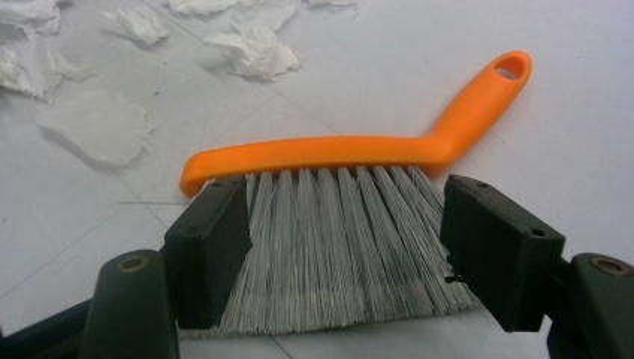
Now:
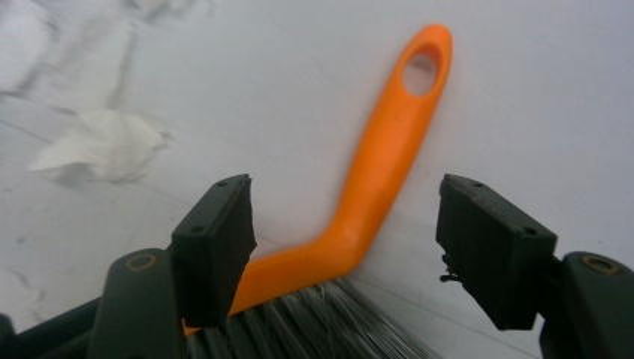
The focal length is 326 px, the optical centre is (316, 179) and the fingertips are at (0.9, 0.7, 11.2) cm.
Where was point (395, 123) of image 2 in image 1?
[487, 88]
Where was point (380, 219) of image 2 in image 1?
[466, 147]
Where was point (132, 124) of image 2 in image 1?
[281, 48]
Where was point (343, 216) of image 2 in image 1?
[441, 132]
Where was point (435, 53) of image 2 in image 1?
[519, 63]
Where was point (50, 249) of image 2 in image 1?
[176, 104]
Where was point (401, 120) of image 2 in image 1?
[492, 87]
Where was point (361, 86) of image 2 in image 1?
[456, 77]
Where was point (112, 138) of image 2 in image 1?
[270, 43]
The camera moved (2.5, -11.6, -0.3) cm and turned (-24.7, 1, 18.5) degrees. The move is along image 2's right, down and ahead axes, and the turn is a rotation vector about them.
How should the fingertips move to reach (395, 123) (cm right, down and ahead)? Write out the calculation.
Match in image 1: (487, 88)
Lens distortion: small
Corrected for the turn = (487, 88) rotated by (24.7, -1, -18.5) degrees = (456, -166)
Shift in y = -166 - 123 = -289 px
Pixels from centre = -166 - 179 = -345 px
Depth = (focal length * move down - pixels from centre * move ahead) / shift = (326 * (-11.6) - (-345) * (-0.3)) / (-289) = (-3781.6 - 103.5) / (-289) = -3885.1 / (-289) = 13.4 cm
Right of the camera = (x - centre x) * depth / focal length = (395 - 316) * 13.4 / 326 = 3.2 cm
Down from the camera = (y - centre y) * depth / focal length = (123 - 179) * 13.4 / 326 = -2.3 cm
Offset = (right, down, depth) - fingertips = (3.2, -2.3, 13.4) - (0.9, 0.7, 11.2) = (2.3, -3.0, 2.2) cm
Would closing now pinch that exact spot? no
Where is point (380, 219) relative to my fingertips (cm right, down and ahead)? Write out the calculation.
Match in image 1: (466, 147)
Lens distortion: small
Corrected for the turn = (466, 147) rotated by (24.7, -1, -18.5) degrees = (440, -66)
Shift in y = -66 - 219 = -285 px
Pixels from centre = -66 - 179 = -245 px
Depth = (focal length * move down - pixels from centre * move ahead) / shift = (326 * (-11.6) - (-245) * (-0.3)) / (-285) = (-3781.6 - 73.5) / (-285) = -3855.1 / (-285) = 13.5 cm
Right of the camera = (x - centre x) * depth / focal length = (380 - 316) * 13.5 / 326 = 2.7 cm
Down from the camera = (y - centre y) * depth / focal length = (219 - 179) * 13.5 / 326 = 1.7 cm
Offset = (right, down, depth) - fingertips = (2.7, 1.7, 13.5) - (0.9, 0.7, 11.2) = (1.8, 1.0, 2.3) cm
Would closing now pinch that exact spot? no
